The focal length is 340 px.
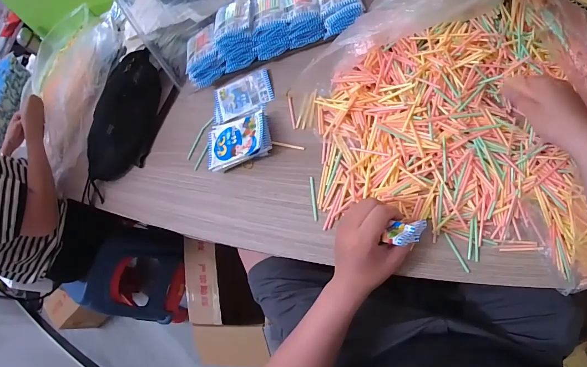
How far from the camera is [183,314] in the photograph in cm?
119.9

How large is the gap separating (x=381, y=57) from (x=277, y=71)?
0.18 metres

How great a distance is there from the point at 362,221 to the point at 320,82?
0.25 m

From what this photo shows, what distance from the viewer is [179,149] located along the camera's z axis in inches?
25.54

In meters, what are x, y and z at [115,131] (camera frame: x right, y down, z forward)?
(-0.419, -0.111, 0.707)

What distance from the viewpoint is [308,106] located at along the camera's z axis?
0.53 meters

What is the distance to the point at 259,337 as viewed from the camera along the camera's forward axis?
84.1cm

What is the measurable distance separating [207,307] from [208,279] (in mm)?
82

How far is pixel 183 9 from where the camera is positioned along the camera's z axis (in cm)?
63.5

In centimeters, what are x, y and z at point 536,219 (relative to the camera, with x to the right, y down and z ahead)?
(30.6, 4.9, 35.6)

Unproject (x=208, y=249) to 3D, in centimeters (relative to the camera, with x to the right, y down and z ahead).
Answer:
(-24.8, 18.1, 94.1)

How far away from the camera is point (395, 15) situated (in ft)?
1.22

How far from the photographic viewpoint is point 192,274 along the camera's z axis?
955 mm

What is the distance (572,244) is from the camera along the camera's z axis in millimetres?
329

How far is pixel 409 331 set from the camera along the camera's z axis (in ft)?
1.41

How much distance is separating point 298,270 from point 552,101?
0.44 m

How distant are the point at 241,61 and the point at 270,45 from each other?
0.06 m
